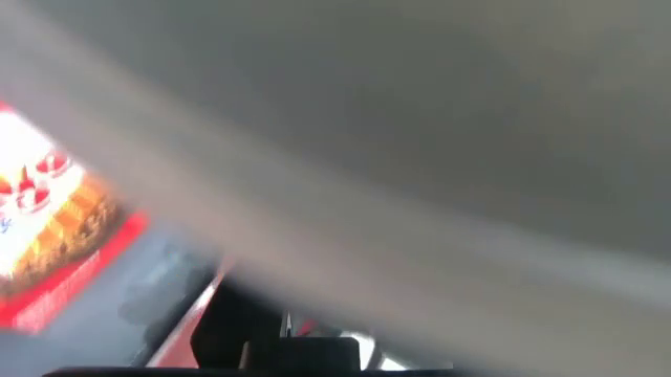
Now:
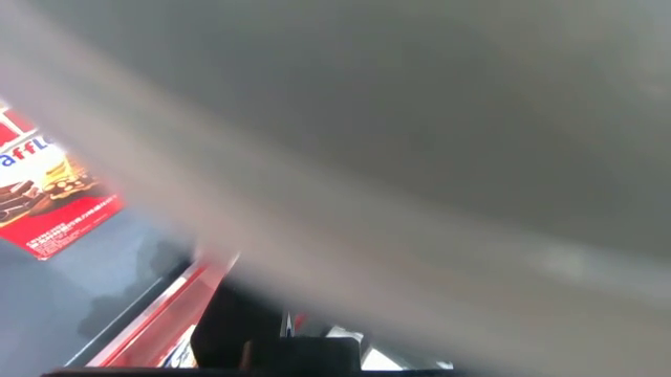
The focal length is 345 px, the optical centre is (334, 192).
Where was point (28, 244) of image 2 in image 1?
[14, 322]
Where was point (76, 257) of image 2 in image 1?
[68, 321]
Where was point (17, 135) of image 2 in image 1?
out of view
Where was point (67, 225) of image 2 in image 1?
[52, 294]
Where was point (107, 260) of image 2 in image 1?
[100, 320]
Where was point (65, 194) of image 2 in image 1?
[41, 269]
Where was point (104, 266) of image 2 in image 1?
[98, 327]
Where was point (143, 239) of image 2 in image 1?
[134, 292]
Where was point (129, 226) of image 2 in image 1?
[119, 281]
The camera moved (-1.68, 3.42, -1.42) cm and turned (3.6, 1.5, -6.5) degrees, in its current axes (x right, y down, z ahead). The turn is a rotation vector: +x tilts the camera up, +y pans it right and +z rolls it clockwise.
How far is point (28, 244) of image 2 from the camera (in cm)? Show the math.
Same point in image 1: (14, 322)
Lens distortion: small
Without the rotation = (14, 322) rotated by (-3.6, -1.5, 6.5) degrees = (-26, 311)
Disparity in y = 311 - 244 = 67 px
Pixels from centre = 311 - 192 = 119 px
Depth = (focal length * move down - pixels from centre * move ahead) / disparity = (345 * 3.42 - 119 * (-1.42)) / 67 = (1179.9 - (-168.98)) / 67 = 1348.88 / 67 = 20.1 cm
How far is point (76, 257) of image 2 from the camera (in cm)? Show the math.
Same point in image 1: (68, 321)
Lens distortion: small
Without the rotation = (68, 321) rotated by (-3.6, -1.5, 6.5) degrees = (32, 316)
Disparity in y = 316 - 257 = 59 px
Pixels from centre = 316 - 192 = 124 px
Depth = (focal length * move down - pixels from centre * move ahead) / disparity = (345 * 3.42 - 124 * (-1.42)) / 59 = (1179.9 - (-176.08)) / 59 = 1355.98 / 59 = 23.0 cm
